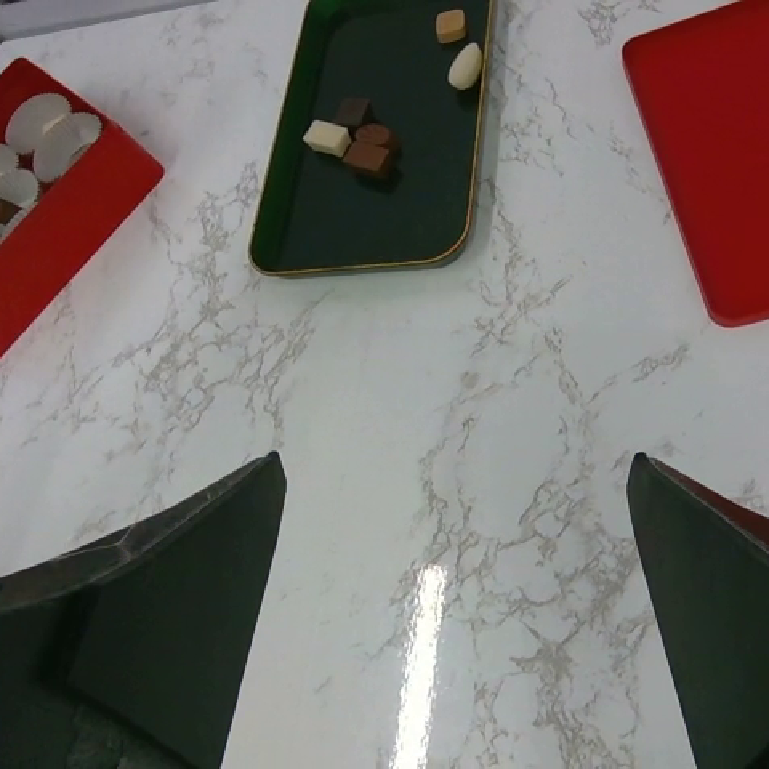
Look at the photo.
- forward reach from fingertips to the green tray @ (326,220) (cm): 34.9
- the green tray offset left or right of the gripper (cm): 10.4 left
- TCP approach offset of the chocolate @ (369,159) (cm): 37.4
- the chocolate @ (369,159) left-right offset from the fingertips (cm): 6.7 left
